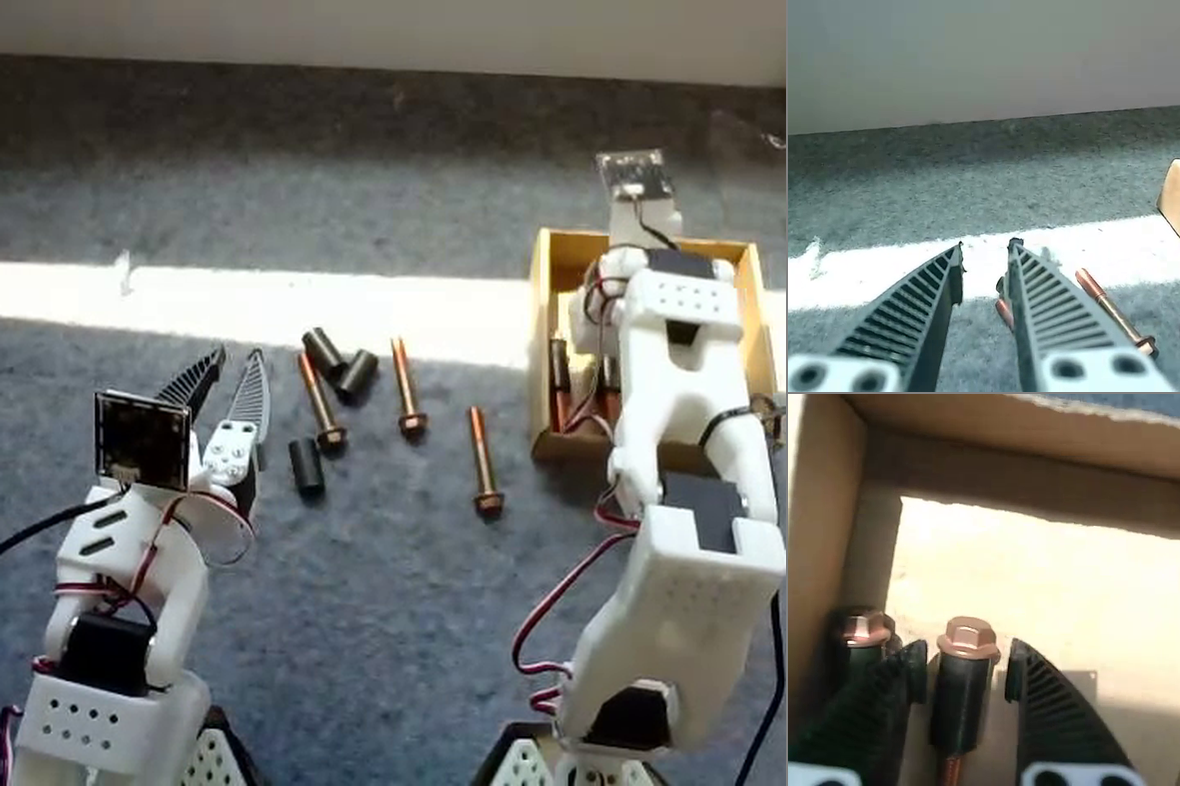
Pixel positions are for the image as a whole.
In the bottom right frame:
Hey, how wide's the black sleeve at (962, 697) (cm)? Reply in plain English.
I'd say 1.5 cm.
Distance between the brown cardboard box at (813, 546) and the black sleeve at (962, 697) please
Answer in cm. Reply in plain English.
Around 6.1 cm, point to point.
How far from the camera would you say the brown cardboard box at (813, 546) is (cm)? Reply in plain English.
Approximately 10.3 cm.
